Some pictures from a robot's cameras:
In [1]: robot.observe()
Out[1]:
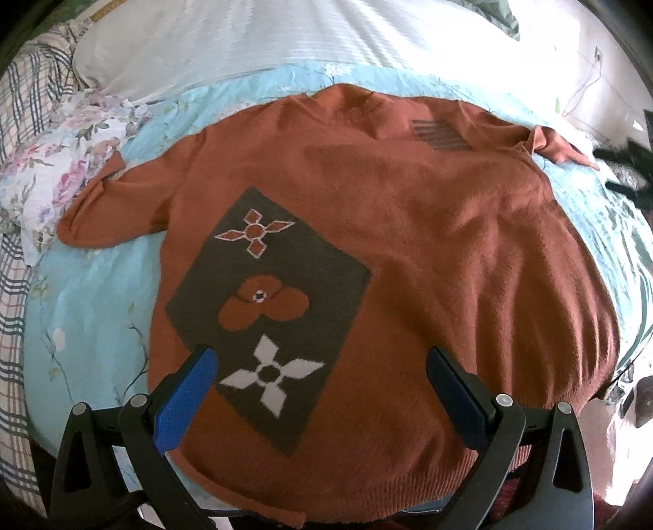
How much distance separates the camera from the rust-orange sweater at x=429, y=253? 21.4 centimetres
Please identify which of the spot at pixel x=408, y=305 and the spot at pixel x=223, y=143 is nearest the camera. The spot at pixel x=408, y=305
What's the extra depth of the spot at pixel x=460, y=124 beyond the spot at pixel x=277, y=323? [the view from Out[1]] 13.2 centimetres
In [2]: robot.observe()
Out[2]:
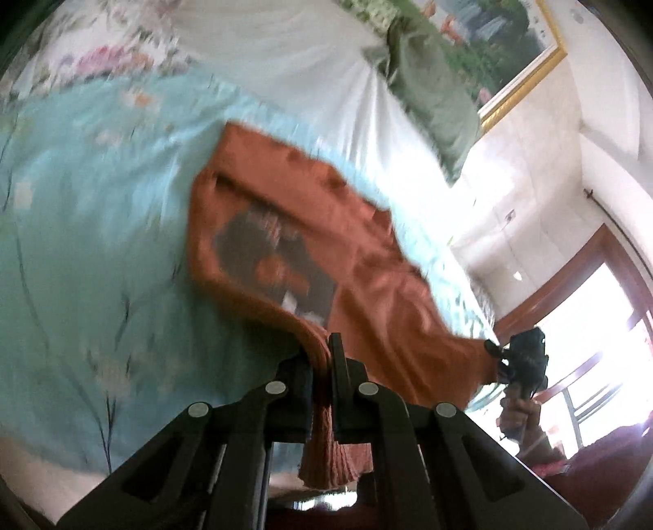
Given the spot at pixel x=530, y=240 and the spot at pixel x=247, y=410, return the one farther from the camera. The spot at pixel x=530, y=240
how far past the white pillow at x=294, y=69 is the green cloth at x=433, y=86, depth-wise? 8.3 centimetres
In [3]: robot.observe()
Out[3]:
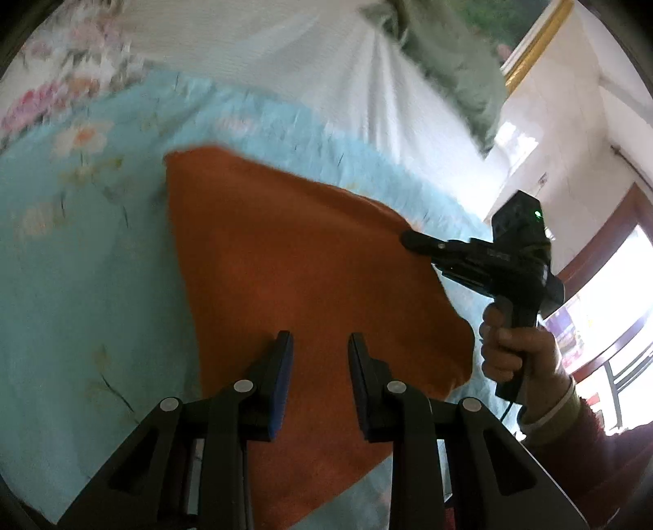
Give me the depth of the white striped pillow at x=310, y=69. 41.1 centimetres
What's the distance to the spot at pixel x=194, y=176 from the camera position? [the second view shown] 26.7 centimetres
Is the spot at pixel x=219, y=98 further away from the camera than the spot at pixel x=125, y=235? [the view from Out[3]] Yep
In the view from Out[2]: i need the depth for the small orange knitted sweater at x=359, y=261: 43.6 centimetres
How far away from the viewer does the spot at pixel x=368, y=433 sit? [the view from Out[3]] 6.5 centimetres
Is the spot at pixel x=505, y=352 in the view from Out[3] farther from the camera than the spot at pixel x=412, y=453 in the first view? Yep
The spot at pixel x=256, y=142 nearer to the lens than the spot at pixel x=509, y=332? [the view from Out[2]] Yep
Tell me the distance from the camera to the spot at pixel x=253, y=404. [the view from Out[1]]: 15.5 centimetres
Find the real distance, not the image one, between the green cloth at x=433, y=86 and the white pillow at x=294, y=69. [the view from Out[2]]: 43.7 centimetres
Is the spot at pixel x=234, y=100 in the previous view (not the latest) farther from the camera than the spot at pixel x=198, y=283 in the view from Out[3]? Yep
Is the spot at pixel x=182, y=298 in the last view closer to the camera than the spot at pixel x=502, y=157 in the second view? Yep
